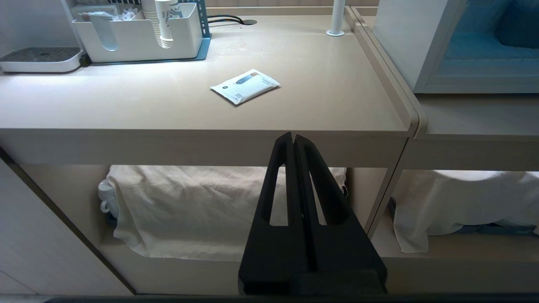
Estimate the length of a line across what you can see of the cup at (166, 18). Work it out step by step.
Real span: about 5.6 cm
Endpoints: (158, 20), (182, 16)
Span in pixels = sqrt((182 - 158)^2 + (20 - 16)^2) = 24 px
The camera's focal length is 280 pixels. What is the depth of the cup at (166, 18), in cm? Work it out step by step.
Depth = focal length * real span / span in pixels = 280 * 5.6 / 24 = 65.3 cm
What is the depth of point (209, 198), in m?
0.83
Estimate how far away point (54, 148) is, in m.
0.56
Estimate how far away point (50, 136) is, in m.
0.53
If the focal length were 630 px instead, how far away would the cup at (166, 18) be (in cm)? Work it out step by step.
Depth = focal length * real span / span in pixels = 630 * 5.6 / 24 = 147.0 cm
